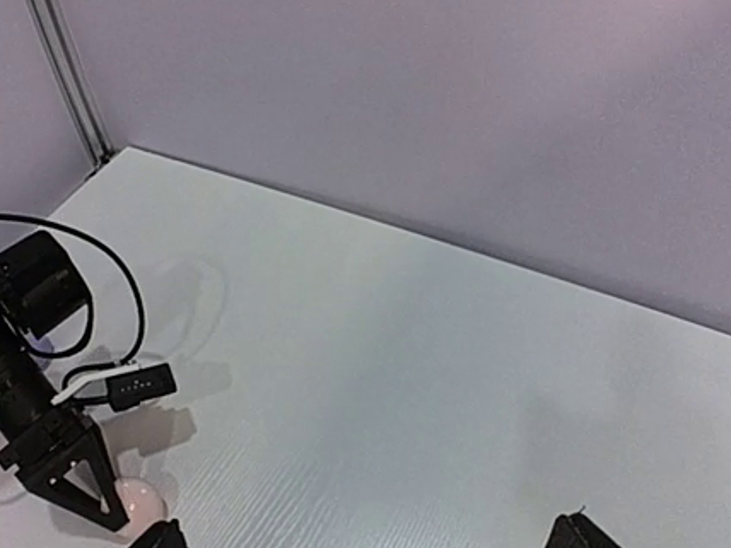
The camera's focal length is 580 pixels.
- the spot at pixel (161, 181) z distance from camera (inches): 27.9
- nearer item, the spot at pixel (677, 94) vs the spot at pixel (419, 103): spot at pixel (677, 94)
- the spot at pixel (69, 108) camera range (inches): 29.0
- camera depth of the spot at pixel (142, 461) (inches): 17.9
- the spot at pixel (340, 299) depth value (inches): 22.0
